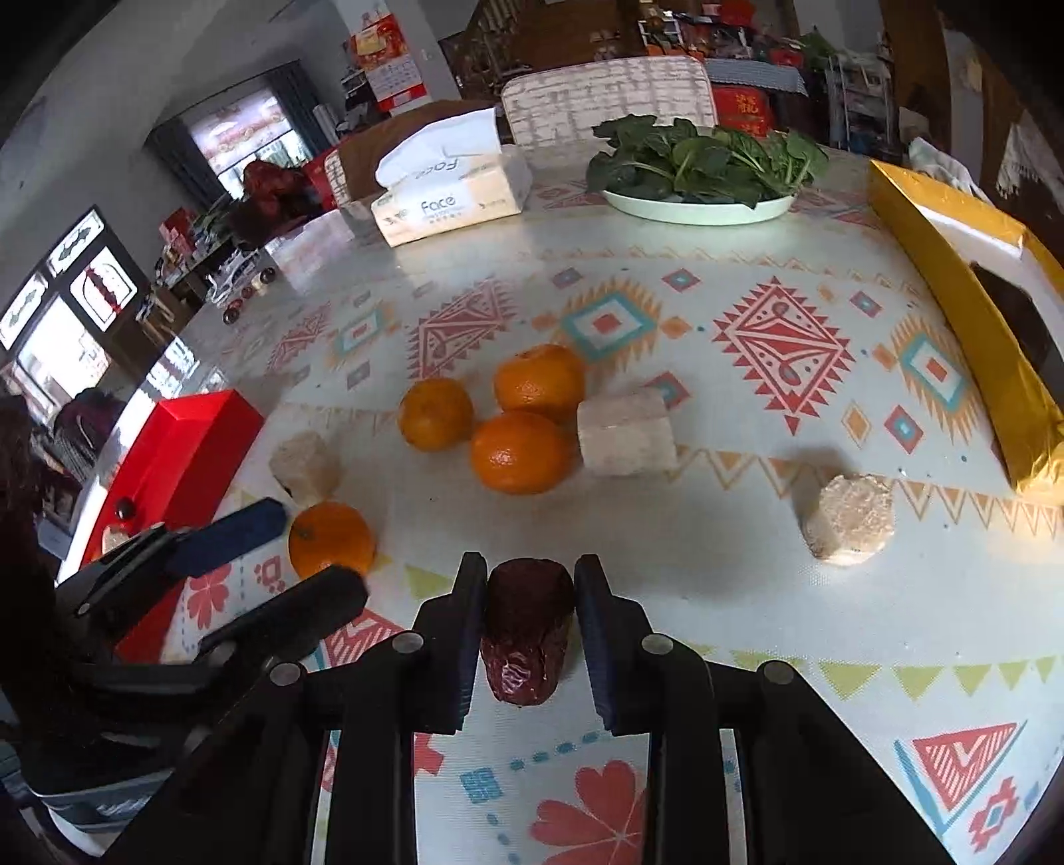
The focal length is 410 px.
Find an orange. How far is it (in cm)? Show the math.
Pixel: (433, 410)
Endpoints: (398, 425), (471, 404)
Span in the image = √((471 − 398)² + (425 − 404)²) = 76 px
Real span ≈ 3.2 cm
Distance = focal length × real span / span in the image = 410 × 3.2 / 76 = 17.3 cm
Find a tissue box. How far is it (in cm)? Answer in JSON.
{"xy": [463, 190], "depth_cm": 29.6}
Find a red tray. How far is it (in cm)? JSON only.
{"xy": [186, 476], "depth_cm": 19.6}
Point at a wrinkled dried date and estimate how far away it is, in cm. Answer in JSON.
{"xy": [530, 593], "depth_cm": 10.7}
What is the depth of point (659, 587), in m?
0.122
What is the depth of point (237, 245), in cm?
252.0
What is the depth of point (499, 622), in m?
0.104
